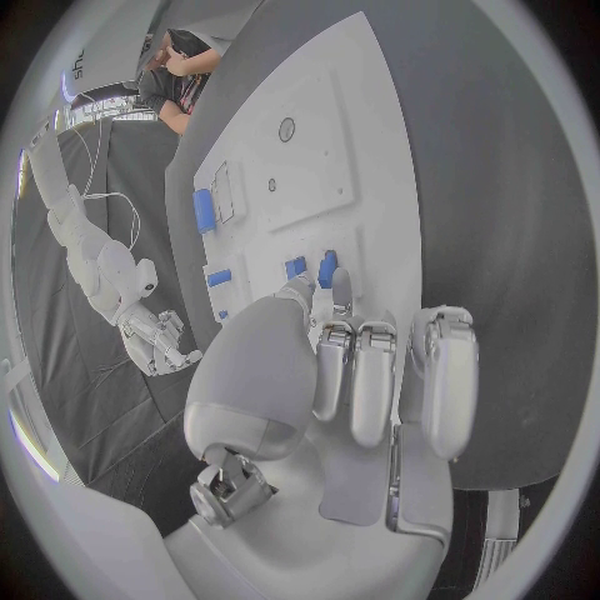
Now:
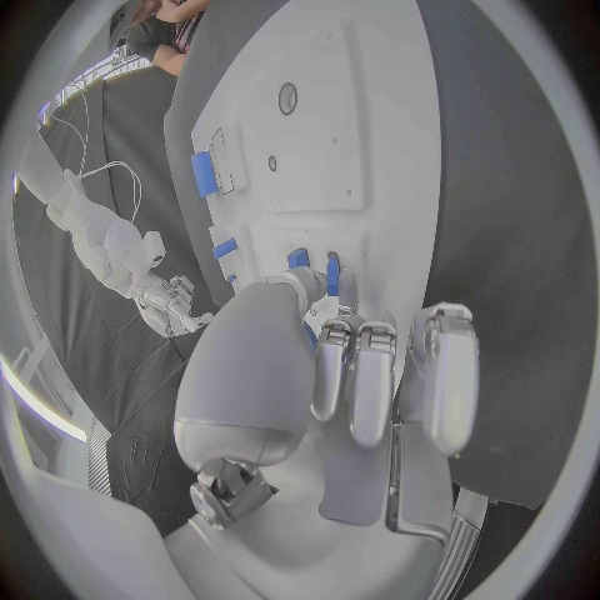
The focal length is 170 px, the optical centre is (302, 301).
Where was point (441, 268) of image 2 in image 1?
[429, 238]
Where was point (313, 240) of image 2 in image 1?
[309, 246]
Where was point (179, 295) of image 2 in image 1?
[167, 329]
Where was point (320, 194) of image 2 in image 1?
[316, 199]
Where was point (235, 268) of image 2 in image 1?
[228, 301]
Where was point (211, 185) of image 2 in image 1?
[209, 221]
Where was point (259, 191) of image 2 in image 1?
[257, 217]
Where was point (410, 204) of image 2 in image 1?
[392, 189]
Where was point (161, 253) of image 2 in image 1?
[154, 282]
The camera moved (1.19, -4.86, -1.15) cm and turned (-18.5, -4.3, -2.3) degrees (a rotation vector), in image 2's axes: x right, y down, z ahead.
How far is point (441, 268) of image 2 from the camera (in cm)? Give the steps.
Match in image 1: (429, 238)
Lens distortion: too large to triangulate
Estimated depth ≈ 9.6 cm
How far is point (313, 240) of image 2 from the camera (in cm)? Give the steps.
Match in image 1: (309, 246)
Lens distortion: too large to triangulate
Estimated depth ≈ 15.3 cm
